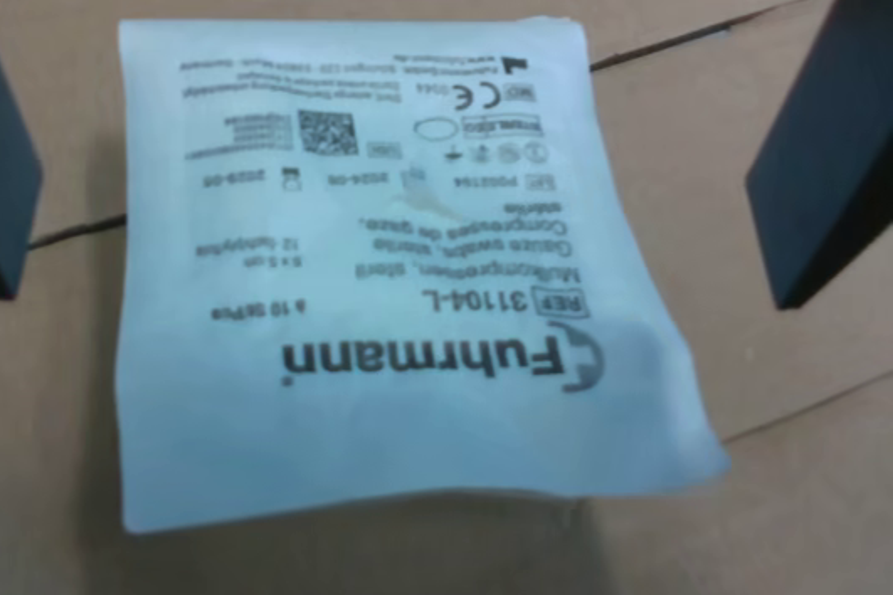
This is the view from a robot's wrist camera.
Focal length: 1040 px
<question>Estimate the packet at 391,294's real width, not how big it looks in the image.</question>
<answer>Somewhere near 7.1 centimetres.</answer>
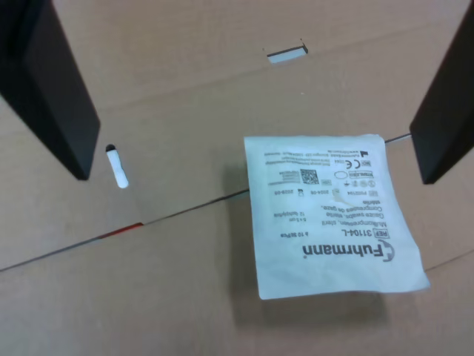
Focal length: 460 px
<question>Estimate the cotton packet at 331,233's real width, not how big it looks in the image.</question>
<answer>Somewhere near 7.0 centimetres.</answer>
